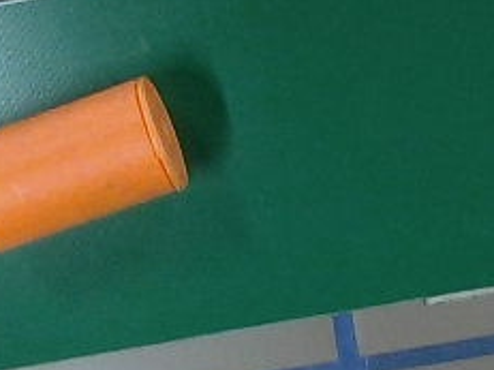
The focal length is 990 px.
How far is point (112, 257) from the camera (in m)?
0.409
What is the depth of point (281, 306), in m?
0.409
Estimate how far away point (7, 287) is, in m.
0.412
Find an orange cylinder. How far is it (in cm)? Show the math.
Position in the image: (95, 157)
Endpoints: (46, 111), (84, 220)
Span in the image = √((84 − 46)² + (220 − 111)²) = 115 px
True span ≈ 4.4 cm
Distance = focal length × true span / span in the image = 990 × 4.4 / 115 = 37.9 cm
